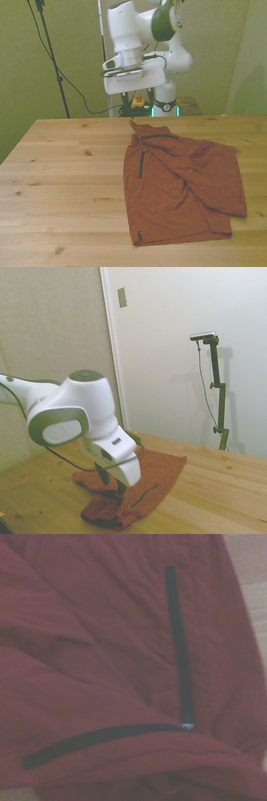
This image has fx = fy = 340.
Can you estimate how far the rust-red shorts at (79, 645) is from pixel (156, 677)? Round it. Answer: approximately 7cm
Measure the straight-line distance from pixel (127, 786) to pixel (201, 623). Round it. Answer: approximately 14cm
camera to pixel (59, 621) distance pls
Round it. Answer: approximately 28cm
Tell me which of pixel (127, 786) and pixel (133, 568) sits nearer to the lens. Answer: pixel (127, 786)
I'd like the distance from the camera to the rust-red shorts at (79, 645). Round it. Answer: approximately 28cm
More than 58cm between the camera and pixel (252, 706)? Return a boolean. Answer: false
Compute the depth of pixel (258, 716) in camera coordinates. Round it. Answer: approximately 25cm
